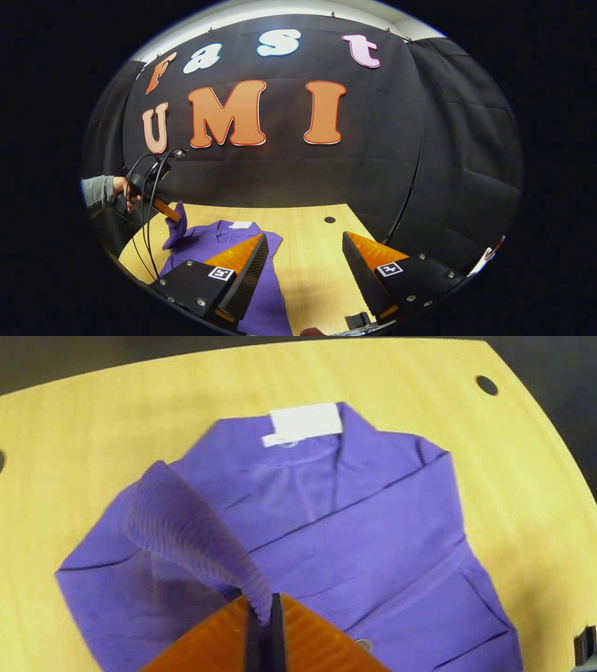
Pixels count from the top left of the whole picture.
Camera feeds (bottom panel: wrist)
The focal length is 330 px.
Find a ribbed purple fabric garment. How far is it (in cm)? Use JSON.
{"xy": [349, 533], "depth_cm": 37.4}
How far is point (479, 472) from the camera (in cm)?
44.4
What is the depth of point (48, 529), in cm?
36.2
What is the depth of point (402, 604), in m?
0.322
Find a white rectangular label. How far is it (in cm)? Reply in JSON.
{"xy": [305, 423], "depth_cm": 44.9}
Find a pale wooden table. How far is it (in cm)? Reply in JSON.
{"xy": [18, 502], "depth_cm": 37.4}
